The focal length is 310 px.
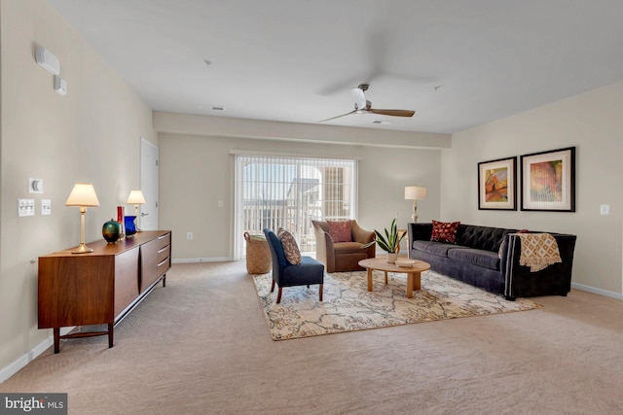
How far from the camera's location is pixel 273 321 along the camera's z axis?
292cm

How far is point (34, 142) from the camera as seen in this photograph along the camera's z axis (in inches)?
86.4

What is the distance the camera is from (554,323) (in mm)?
2945

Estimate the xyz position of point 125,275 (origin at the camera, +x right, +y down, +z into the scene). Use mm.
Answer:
(-1553, 568, 2555)

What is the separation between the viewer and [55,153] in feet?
8.03

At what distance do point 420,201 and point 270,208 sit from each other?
3362 millimetres

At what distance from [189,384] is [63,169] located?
79.8 inches

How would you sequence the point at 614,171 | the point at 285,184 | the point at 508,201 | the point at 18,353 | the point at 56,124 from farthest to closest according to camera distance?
1. the point at 285,184
2. the point at 508,201
3. the point at 614,171
4. the point at 56,124
5. the point at 18,353

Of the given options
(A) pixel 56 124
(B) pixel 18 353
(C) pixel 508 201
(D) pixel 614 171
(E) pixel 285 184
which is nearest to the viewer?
(B) pixel 18 353

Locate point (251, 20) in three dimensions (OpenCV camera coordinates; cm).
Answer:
(-49, -153, 251)

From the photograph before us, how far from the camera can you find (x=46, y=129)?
2320 millimetres

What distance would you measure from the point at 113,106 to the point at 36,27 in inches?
53.0

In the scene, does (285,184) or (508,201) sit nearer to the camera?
(508,201)

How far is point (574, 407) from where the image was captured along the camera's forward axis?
175cm

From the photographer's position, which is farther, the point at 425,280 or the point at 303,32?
the point at 425,280

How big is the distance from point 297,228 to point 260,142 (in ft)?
6.09

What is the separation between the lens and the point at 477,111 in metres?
4.90

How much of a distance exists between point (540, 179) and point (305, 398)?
15.7 ft

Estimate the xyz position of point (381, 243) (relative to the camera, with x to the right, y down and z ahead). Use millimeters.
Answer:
(914, 473, 4027)

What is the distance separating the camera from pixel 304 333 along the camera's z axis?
8.72ft

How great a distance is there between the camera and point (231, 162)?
5.78 m

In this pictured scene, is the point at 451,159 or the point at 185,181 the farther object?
the point at 451,159

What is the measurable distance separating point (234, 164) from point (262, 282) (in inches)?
98.6
